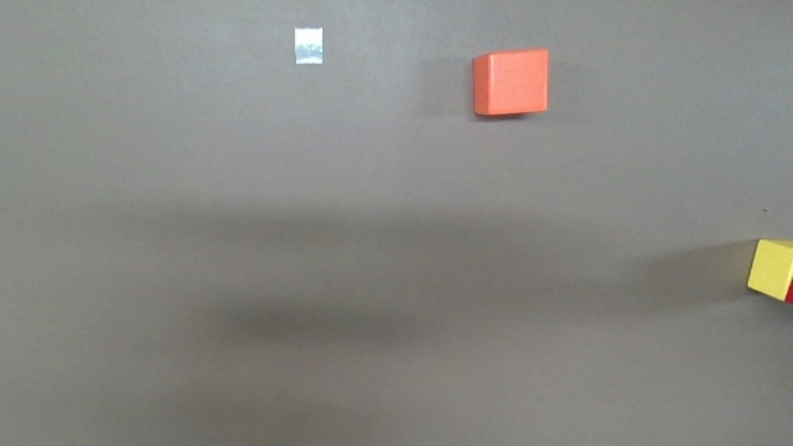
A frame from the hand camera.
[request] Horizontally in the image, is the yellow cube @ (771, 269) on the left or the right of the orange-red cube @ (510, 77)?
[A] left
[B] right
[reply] B
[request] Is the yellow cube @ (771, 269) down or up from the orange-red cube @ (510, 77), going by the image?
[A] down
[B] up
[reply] A
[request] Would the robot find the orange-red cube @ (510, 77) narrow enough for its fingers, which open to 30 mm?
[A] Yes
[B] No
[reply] B
